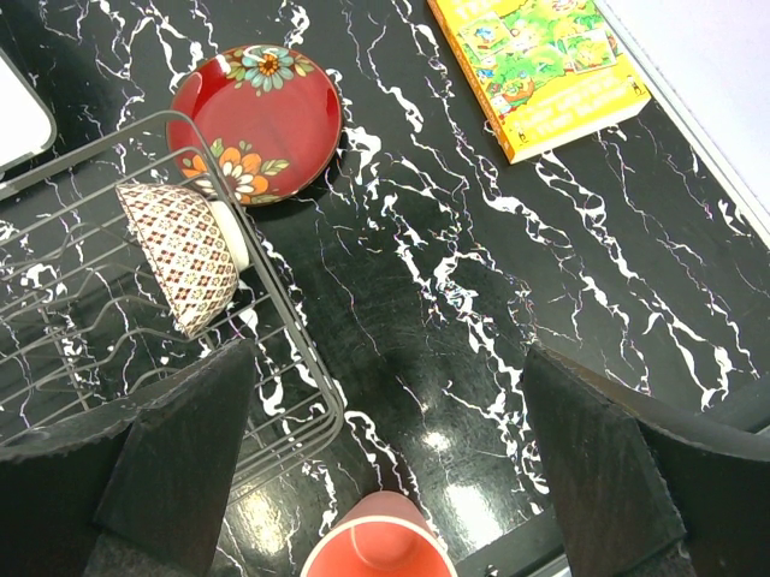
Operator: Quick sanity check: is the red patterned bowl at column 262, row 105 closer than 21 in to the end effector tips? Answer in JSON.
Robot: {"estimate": true}
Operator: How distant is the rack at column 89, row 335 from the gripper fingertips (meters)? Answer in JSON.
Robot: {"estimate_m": 0.362}
